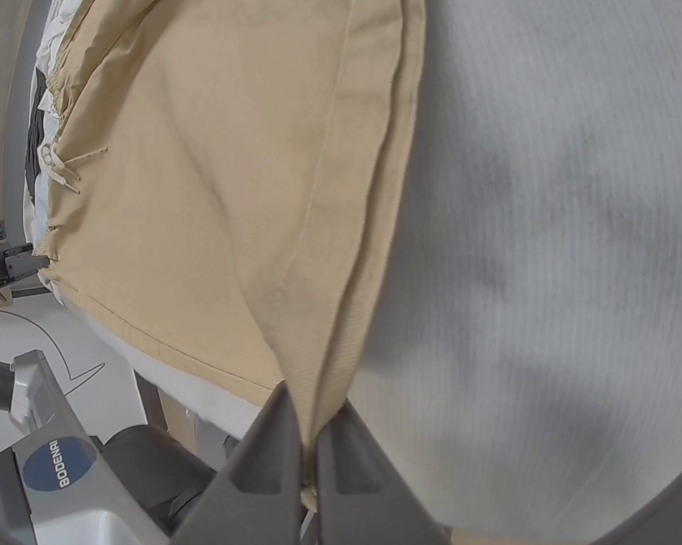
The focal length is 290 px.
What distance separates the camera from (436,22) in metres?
0.072

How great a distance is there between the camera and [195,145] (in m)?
0.123

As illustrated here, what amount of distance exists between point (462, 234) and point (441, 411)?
0.213 ft

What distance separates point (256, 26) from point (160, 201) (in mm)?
116

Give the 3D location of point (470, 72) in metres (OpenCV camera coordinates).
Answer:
(0.041, -0.059, 0.073)

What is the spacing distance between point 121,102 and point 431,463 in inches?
12.43

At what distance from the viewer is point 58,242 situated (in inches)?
9.71

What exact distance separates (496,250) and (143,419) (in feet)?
5.160

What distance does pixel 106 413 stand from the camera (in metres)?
0.950

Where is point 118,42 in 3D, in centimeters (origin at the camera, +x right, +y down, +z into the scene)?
(-17.0, -17.4, 14.1)

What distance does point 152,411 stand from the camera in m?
1.144

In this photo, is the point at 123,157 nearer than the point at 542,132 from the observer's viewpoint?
No

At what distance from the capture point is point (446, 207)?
8.8cm

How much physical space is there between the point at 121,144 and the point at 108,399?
4.222 ft

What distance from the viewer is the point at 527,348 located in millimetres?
84

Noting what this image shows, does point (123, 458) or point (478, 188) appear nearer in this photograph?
point (478, 188)

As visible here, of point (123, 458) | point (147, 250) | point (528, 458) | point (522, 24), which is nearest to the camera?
point (522, 24)

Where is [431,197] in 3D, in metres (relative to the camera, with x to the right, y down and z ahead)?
(0.029, -0.023, 0.089)

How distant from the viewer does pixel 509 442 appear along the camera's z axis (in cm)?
9.3

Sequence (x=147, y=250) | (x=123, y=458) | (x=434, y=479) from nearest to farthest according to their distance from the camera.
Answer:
(x=434, y=479)
(x=147, y=250)
(x=123, y=458)

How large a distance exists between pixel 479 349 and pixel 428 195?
0.174 feet

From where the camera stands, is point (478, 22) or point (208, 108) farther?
point (208, 108)

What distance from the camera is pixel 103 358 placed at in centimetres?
93.5
